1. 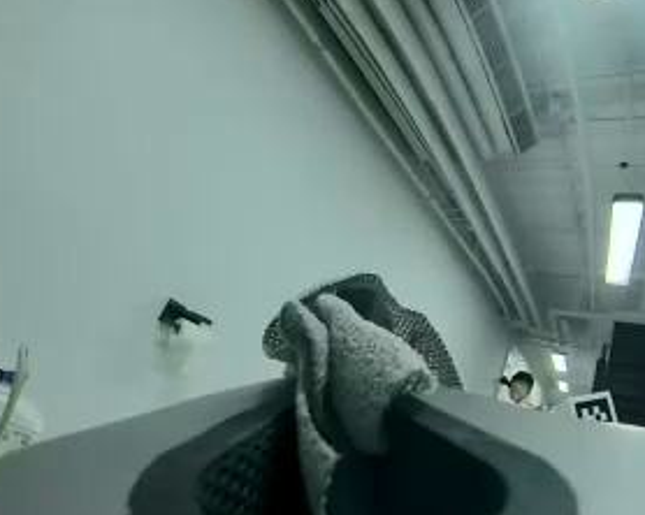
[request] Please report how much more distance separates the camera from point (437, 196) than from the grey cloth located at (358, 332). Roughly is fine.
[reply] Depth difference is 240 centimeters.
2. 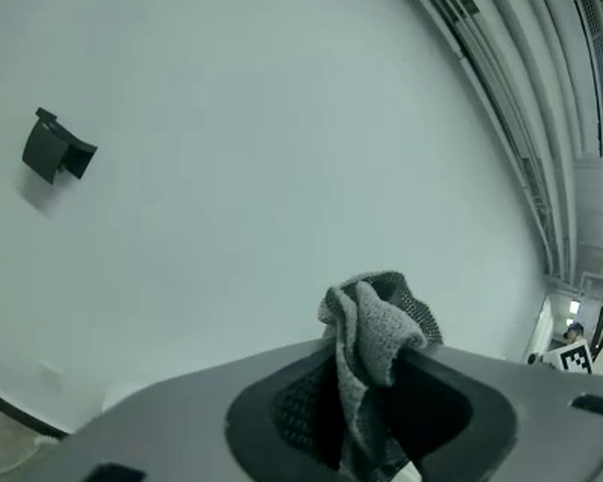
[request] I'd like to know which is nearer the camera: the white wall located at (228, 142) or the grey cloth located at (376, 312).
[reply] Looks like the grey cloth.
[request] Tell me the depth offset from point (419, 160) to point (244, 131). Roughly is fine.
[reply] My estimate is -27 centimeters.
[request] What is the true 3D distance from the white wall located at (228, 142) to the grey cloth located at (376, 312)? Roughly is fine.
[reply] They're about 69 centimeters apart.
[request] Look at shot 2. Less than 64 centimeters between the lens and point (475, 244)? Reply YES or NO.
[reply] NO.
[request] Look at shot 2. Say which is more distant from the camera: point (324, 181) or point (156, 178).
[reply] My answer is point (324, 181).
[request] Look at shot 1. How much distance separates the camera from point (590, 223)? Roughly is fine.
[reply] Point (590, 223) sits about 217 centimeters away.
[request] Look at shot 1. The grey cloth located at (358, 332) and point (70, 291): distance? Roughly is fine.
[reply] ~130 centimeters
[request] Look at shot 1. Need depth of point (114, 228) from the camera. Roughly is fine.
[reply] Roughly 114 centimeters.
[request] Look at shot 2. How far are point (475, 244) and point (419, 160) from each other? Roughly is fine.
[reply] Best guess: 82 centimeters.
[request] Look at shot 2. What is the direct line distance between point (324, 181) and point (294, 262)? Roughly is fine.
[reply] Straight line: 30 centimeters.
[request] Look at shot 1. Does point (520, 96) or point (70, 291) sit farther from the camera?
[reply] Point (520, 96) is more distant.
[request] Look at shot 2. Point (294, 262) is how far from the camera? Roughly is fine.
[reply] Looks like 80 centimeters.
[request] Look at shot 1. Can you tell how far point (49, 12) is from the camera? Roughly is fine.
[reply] About 83 centimeters.
